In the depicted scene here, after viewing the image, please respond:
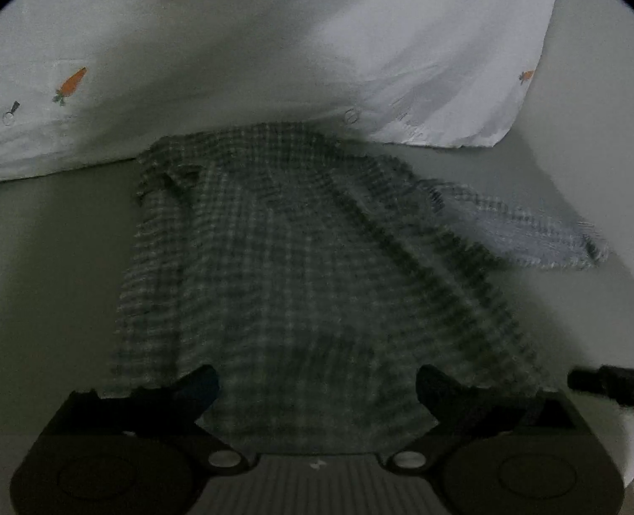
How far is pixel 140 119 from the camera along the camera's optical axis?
15.25 inches

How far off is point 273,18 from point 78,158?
370 millimetres

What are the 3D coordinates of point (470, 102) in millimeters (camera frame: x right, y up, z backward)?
(275, 290, -476)

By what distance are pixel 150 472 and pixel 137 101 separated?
0.48 meters

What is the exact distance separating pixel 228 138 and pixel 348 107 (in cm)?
19.5

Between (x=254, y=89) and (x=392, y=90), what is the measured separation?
21.3cm

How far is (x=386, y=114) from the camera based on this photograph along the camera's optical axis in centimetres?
48.0

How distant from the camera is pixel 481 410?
75 mm

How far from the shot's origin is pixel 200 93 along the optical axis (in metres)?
0.39

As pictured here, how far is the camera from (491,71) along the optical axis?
426mm

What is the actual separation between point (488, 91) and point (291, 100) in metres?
0.36

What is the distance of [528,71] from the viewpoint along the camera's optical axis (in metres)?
0.43

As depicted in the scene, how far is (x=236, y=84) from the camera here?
392 millimetres

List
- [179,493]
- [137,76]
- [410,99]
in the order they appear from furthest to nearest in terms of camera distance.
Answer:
[410,99] > [137,76] > [179,493]

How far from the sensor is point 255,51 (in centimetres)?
36.1

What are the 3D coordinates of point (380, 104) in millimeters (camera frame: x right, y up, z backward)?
(101, 252, -463)

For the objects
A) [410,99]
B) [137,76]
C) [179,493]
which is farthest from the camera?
[410,99]

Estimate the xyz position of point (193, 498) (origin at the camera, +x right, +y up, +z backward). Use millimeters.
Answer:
(-23, -44, -42)

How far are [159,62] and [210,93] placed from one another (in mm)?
93

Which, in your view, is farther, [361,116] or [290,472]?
[361,116]

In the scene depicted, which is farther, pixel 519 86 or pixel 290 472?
pixel 519 86

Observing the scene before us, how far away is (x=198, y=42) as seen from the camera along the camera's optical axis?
328mm

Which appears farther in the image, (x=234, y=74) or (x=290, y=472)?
(x=234, y=74)
